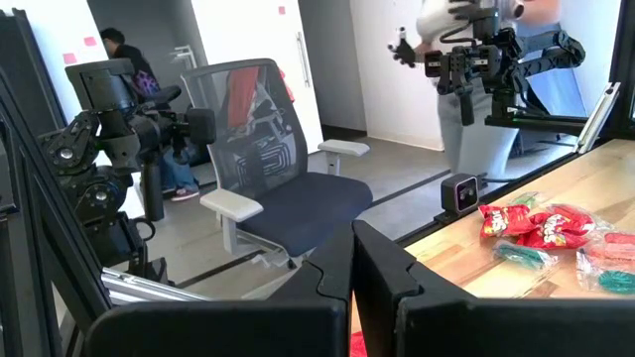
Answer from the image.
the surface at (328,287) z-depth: 0.06 m
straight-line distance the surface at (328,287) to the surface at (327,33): 4.11 m
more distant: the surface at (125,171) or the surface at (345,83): the surface at (345,83)
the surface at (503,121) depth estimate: 0.84 m
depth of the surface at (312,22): 3.91 m
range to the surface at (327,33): 3.78 m
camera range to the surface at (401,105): 3.39 m
